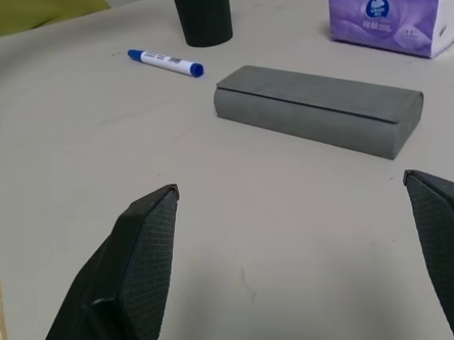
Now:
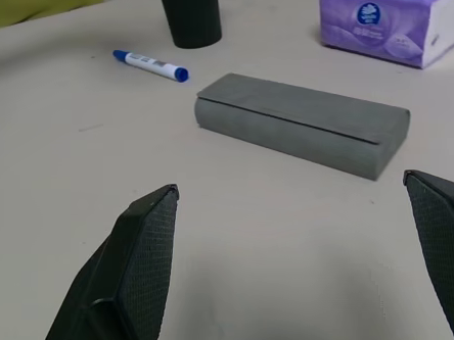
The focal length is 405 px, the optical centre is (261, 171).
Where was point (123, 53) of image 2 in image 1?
[138, 52]
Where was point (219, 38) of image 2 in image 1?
[230, 37]
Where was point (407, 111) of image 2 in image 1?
[421, 93]
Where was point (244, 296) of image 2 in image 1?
[274, 265]
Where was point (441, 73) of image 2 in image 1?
[449, 62]
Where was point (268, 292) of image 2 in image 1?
[296, 261]
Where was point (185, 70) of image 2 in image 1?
[200, 66]
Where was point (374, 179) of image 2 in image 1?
[392, 158]
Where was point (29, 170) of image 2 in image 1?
[54, 160]
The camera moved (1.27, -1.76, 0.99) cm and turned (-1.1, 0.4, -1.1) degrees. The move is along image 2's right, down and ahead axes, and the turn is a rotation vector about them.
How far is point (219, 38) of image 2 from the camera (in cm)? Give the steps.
Match in image 1: (230, 37)
Lens distortion: small
With the camera's turn undone = (230, 37) rotated by (1.1, -0.4, 1.1) degrees = (230, 28)
Shift in x = 230 - 219 = 11 px
Pixels from centre = 230 - 261 = -31 px
Depth = (focal length · move right - pixels from centre · move ahead) / shift = (405 · 1.27 - (-31) · 0.99) / 11 = (514.35 - (-30.69)) / 11 = 545.04 / 11 = 49.5 cm
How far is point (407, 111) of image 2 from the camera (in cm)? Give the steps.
Match in image 1: (421, 93)
Lens distortion: small
With the camera's turn undone = (421, 93) rotated by (1.1, -0.4, 1.1) degrees = (420, 88)
Shift in y = 88 - 111 = -23 px
Pixels from centre = 88 - 171 = -83 px
Depth = (focal length · move down - pixels from centre · move ahead) / shift = (405 · (-1.76) - (-83) · 0.99) / (-23) = (-712.8 - (-82.17)) / (-23) = -630.63 / (-23) = 27.4 cm
